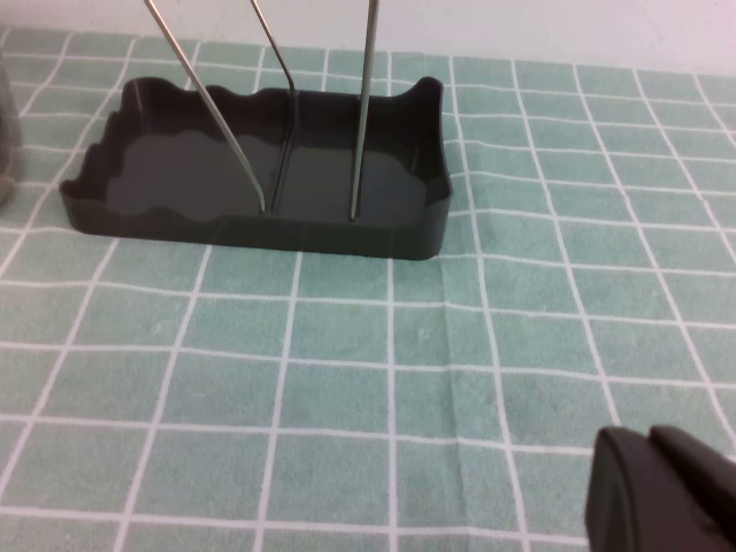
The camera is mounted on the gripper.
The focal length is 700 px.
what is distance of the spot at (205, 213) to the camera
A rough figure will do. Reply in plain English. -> The camera is separated from the spot at (205, 213) by 39 centimetres.
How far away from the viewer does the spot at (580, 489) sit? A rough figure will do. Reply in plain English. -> From where the picture was taken, the spot at (580, 489) is about 28 centimetres away.
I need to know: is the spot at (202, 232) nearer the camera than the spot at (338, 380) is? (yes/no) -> no
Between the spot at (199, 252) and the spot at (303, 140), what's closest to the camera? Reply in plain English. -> Of the spot at (199, 252) and the spot at (303, 140), the lower depth value goes to the spot at (199, 252).
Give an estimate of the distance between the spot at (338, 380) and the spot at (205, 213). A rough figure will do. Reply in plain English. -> The actual distance between the spot at (338, 380) and the spot at (205, 213) is close to 14 centimetres.
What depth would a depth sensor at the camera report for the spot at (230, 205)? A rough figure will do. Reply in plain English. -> The scene depth at the spot at (230, 205) is 40 centimetres.
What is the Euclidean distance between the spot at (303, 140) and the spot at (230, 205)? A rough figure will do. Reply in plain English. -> The spot at (303, 140) and the spot at (230, 205) sit about 8 centimetres from each other.
